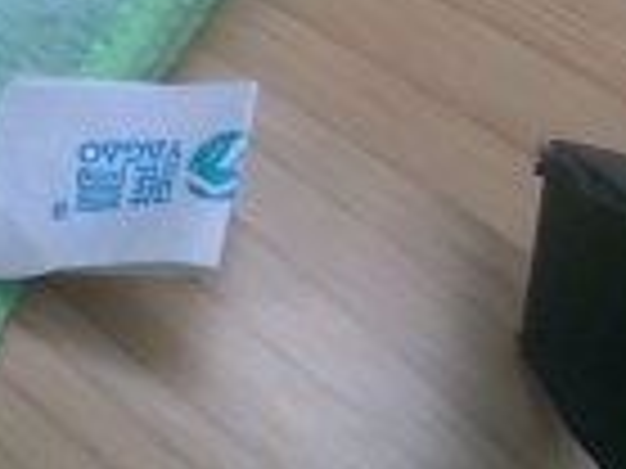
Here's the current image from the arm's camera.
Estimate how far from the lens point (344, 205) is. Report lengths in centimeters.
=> 11.5
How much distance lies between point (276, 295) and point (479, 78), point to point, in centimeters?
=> 3.8
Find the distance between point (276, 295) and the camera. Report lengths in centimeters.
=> 11.0
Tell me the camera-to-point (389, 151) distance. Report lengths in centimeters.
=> 11.9
